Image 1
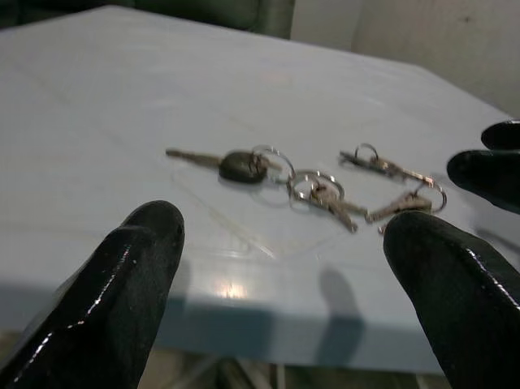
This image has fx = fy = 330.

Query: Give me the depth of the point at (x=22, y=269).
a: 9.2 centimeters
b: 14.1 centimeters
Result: b
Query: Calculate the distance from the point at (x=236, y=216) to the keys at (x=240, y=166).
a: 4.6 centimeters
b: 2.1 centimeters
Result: a
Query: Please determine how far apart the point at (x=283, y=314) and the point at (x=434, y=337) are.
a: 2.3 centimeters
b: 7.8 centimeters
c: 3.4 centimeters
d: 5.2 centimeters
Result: b
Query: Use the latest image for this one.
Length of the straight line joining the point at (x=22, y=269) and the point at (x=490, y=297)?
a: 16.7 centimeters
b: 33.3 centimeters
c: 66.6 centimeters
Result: a
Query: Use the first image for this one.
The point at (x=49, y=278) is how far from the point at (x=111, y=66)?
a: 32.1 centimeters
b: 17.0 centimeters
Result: a
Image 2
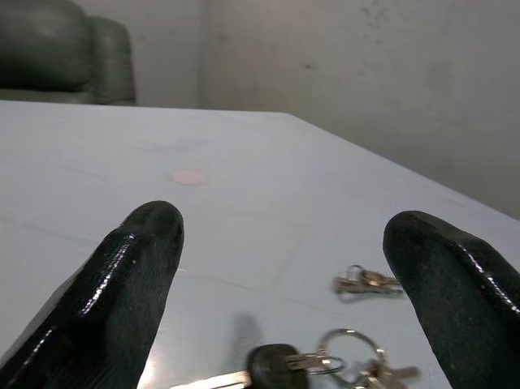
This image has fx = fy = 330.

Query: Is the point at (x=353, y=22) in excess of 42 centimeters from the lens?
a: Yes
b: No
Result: a
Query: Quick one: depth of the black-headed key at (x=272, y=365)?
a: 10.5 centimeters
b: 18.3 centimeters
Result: b
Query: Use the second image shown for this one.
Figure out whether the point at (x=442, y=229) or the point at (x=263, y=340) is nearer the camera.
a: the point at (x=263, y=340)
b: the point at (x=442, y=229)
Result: b
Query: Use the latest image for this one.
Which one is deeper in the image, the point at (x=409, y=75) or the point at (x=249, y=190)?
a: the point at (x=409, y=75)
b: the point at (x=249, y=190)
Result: a
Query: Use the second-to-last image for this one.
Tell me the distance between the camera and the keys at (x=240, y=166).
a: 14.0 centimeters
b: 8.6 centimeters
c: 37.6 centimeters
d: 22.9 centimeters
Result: d
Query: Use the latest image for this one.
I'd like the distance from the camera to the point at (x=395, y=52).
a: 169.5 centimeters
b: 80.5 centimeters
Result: b
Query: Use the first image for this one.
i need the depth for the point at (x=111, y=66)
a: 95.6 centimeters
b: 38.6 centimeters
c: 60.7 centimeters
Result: b
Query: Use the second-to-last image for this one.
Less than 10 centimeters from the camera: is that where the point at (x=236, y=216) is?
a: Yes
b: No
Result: b
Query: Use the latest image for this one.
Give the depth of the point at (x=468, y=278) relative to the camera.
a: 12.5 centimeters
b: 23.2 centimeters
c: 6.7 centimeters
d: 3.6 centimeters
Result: c
